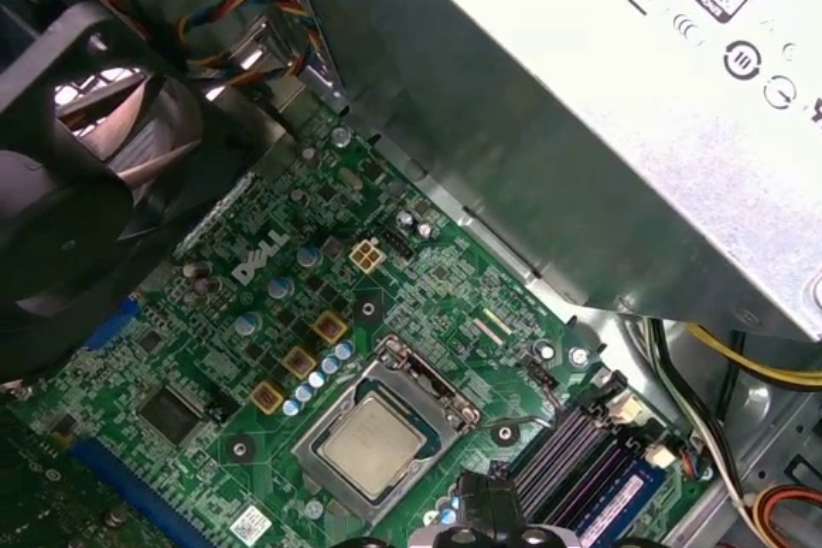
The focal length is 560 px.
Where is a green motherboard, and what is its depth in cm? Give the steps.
Position in the image: (244, 401)
Endpoints: (185, 521), (456, 225)
Size in the image = sqrt((456 - 185)**2 + (521 - 225)**2) = 401 px
Actual size ~ 15.9 cm
Distance from the camera = focal length * actual size / size in the image = 560 * 15.9 / 401 = 22.2 cm
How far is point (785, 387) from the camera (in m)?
0.193
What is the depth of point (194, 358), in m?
0.222
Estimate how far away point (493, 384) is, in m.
0.230
